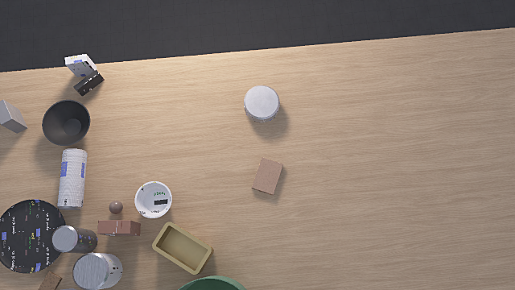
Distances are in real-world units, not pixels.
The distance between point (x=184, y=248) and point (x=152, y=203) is 127 millimetres.
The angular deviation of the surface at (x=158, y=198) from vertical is 90 deg.
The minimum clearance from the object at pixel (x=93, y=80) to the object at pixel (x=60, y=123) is 23 millimetres.
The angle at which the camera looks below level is 76 deg.
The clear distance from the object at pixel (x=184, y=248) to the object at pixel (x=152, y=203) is 22 millimetres.
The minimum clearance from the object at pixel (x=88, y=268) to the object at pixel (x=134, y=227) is 39 millimetres.
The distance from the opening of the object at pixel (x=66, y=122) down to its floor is 39 millimetres.
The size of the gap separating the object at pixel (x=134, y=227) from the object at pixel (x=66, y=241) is 26 millimetres.
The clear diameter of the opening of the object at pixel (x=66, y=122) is 105 millimetres.
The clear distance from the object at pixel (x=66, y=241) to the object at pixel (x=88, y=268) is 17 millimetres.
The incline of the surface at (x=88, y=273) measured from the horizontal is 0 deg.
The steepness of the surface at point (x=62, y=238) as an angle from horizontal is 0 deg.
